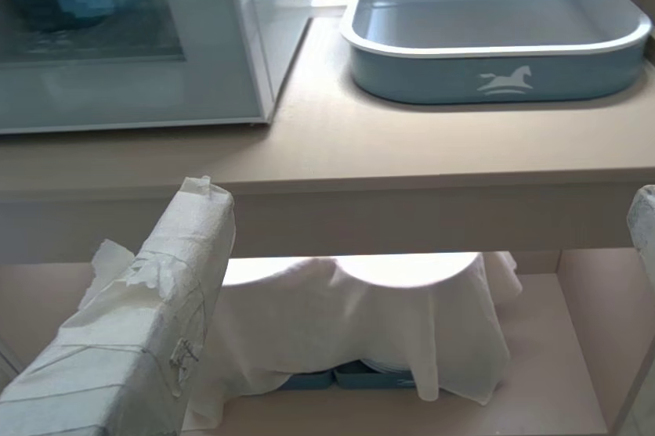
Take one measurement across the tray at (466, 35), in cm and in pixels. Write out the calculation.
Real span ≈ 32.4 cm
Endpoints: (347, 40), (651, 28)
Apparent span = sqrt((651 - 347)^2 + (40 - 28)^2) = 304 px
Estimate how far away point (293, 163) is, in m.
0.472
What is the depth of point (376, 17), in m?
0.739
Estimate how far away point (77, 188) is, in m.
0.461
